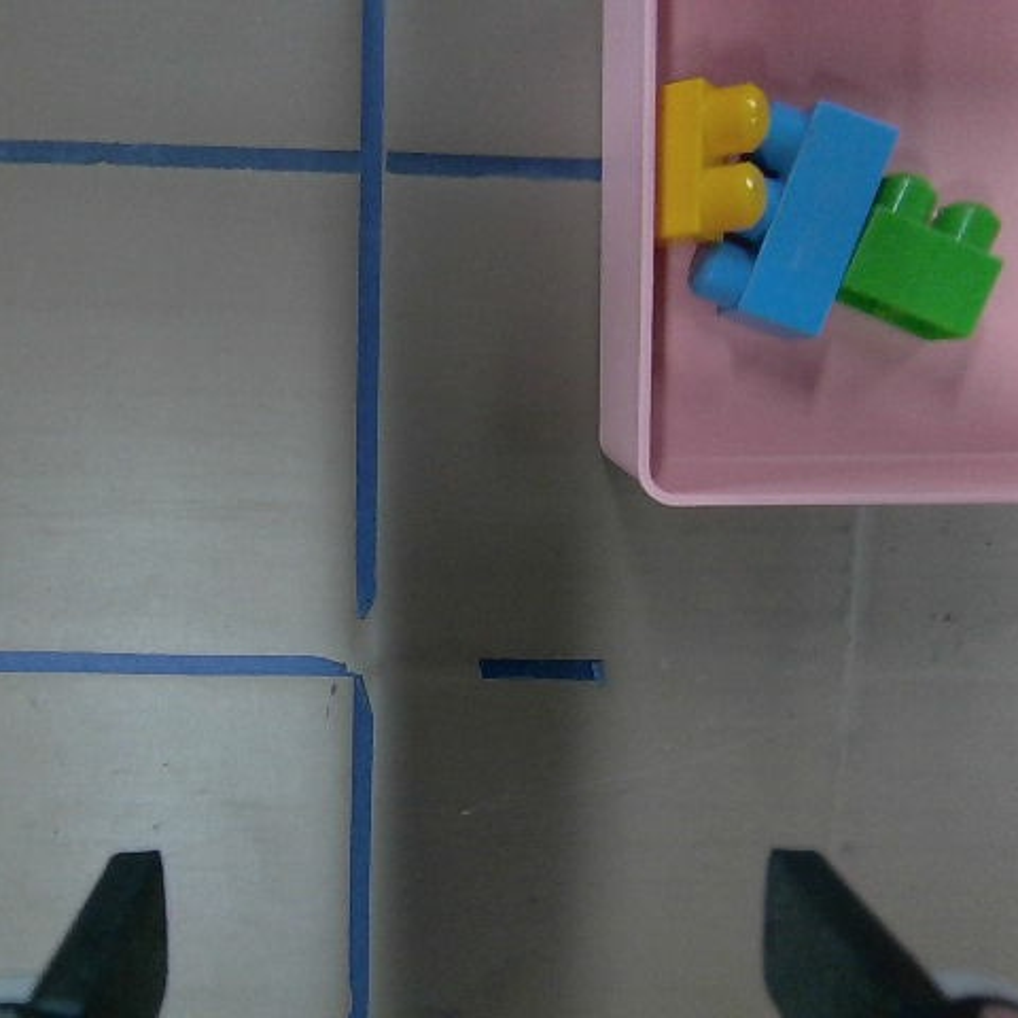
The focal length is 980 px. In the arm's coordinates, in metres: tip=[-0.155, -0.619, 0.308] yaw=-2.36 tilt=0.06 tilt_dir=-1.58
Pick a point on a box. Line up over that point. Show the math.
Box: at (624, 317)
Where the gripper would land: (401, 583)
Gap right in the picture ≈ 0.092 m
Gap up in the picture ≈ 0.118 m
Picture right, in the arm's axes = (cos(yaw), sin(yaw)) = (cos(-2.36), sin(-2.36)) = (-0.710, -0.704)
Picture up, in the arm's axes = (-sin(yaw), cos(yaw)) = (0.704, -0.710)
Move = gap right × picture right + gap up × picture up = 0.092 × (-0.710, -0.704) + 0.118 × (0.704, -0.710) = (0.018, -0.149) m
Goal = tip + move = (-0.155, -0.619) + (0.018, -0.149) = (-0.137, -0.768) m
Length of the move = √(0.018² + (-0.149)²) = 0.150 m
Already lined up (within 0.02 m)? 0.150 ≥ 0.02, so no
